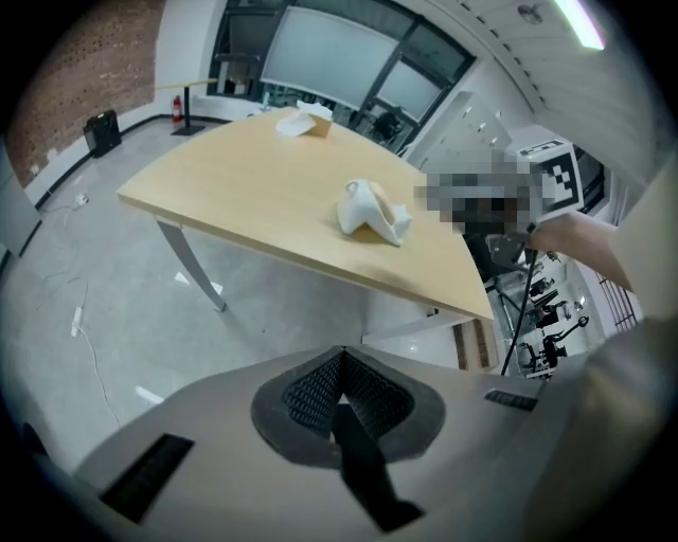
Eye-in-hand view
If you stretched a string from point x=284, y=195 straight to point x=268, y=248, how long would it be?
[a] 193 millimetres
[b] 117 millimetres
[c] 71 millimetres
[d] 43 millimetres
b
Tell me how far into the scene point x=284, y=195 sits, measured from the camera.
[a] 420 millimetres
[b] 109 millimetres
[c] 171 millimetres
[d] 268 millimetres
d
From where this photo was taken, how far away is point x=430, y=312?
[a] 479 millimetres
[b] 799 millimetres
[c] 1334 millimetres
c
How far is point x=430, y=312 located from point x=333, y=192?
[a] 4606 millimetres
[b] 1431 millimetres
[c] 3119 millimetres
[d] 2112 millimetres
b
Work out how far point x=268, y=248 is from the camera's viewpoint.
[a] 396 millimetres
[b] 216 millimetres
b
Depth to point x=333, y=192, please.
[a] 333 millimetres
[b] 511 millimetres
a
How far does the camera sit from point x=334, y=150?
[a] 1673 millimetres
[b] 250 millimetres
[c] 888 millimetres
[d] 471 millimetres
d
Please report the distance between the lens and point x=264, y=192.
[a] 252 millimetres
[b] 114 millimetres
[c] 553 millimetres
a
